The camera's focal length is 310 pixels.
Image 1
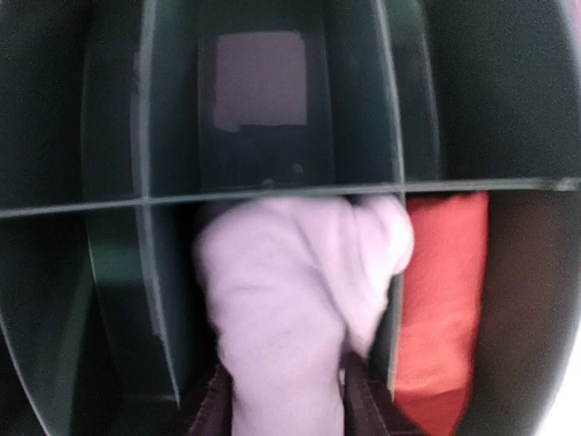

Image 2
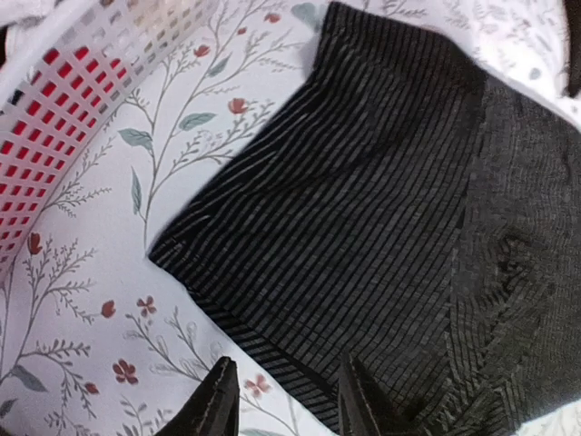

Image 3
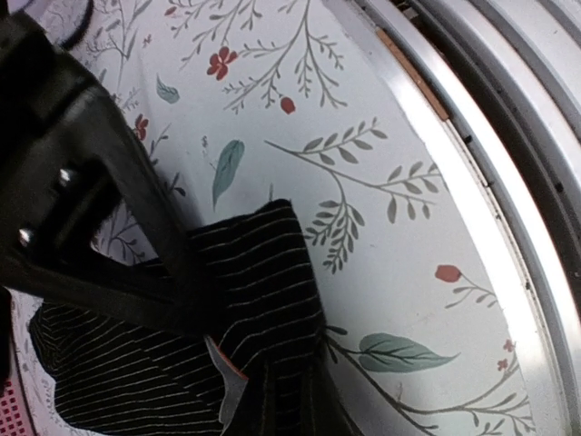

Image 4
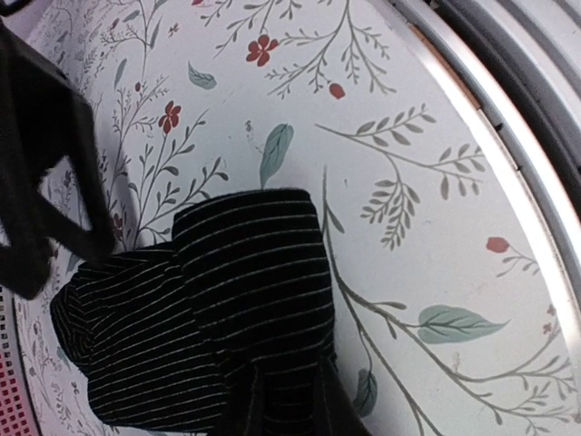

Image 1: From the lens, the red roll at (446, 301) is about 10 cm away.
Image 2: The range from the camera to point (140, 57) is 15 cm.
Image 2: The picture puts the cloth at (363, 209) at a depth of 16 cm.
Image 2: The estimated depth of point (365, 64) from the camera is 18 cm.
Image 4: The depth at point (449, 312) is 10 cm.
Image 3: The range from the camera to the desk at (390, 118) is 10 cm.
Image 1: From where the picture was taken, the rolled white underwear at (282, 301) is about 7 cm away.
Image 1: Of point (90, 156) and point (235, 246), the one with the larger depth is point (90, 156).
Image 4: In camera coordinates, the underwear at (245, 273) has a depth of 10 cm.
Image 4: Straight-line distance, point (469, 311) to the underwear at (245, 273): 8 cm.
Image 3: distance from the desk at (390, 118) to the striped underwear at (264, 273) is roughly 7 cm
